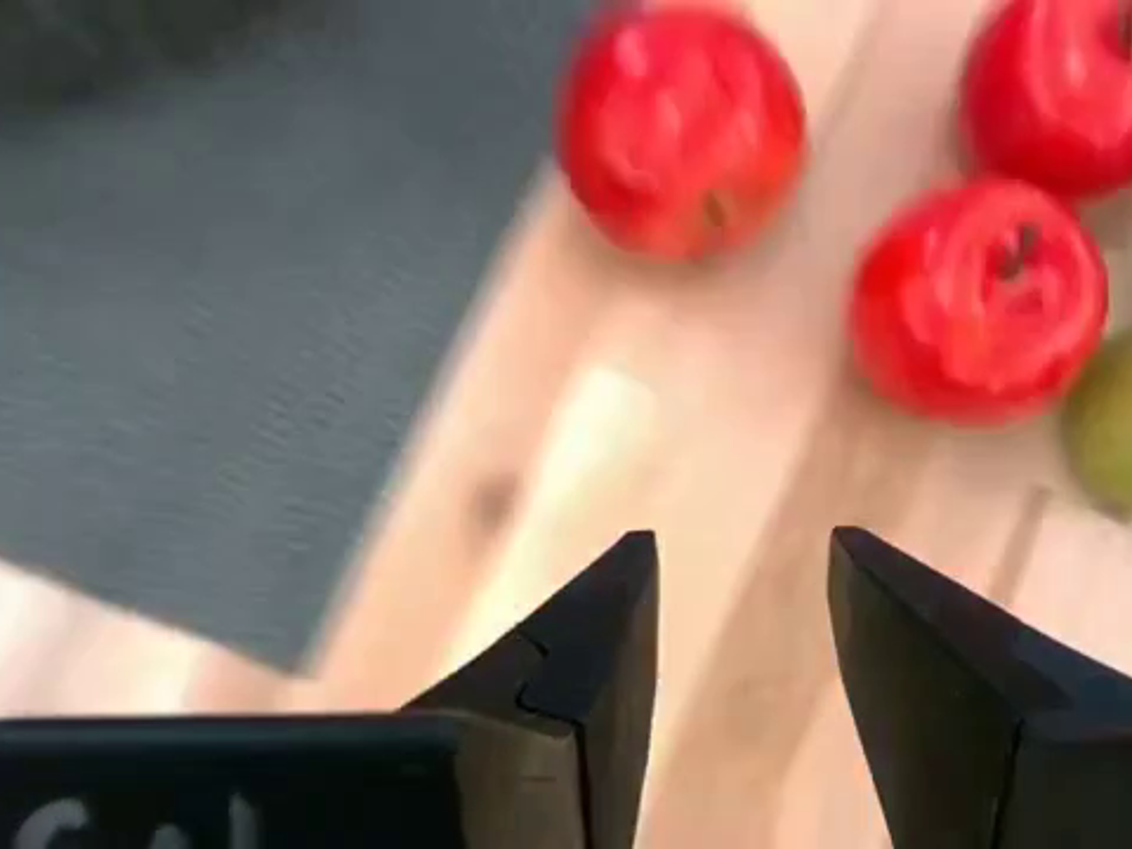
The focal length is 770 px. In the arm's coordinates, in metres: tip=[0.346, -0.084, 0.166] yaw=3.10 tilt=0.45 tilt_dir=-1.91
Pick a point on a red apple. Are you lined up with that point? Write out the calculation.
Red apple: at (1093, 69)
Where the gripper would land: (635, 522)
Gap right in the picture ≈ 0.136 m
Gap up in the picture ≈ 0.141 m
Picture right, in the arm's axes = (cos(yaw), sin(yaw)) = (cos(3.10), sin(3.10)) = (-0.999, 0.042)
Picture up, in the arm's axes = (-sin(yaw), cos(yaw)) = (-0.042, -0.999)
Move = gap right * picture right + gap up * picture up = 0.136 * (-0.999, 0.042) + 0.141 * (-0.042, -0.999) = (-0.142, -0.135) m
Target = tip + move = (0.346, -0.084) + (-0.142, -0.135) = (0.204, -0.219) m
Length of the move = sqrt((-0.142)^2 + (-0.135)^2) = 0.196 m
Lined up (within 0.02 m)? 0.196 >= 0.02, so no
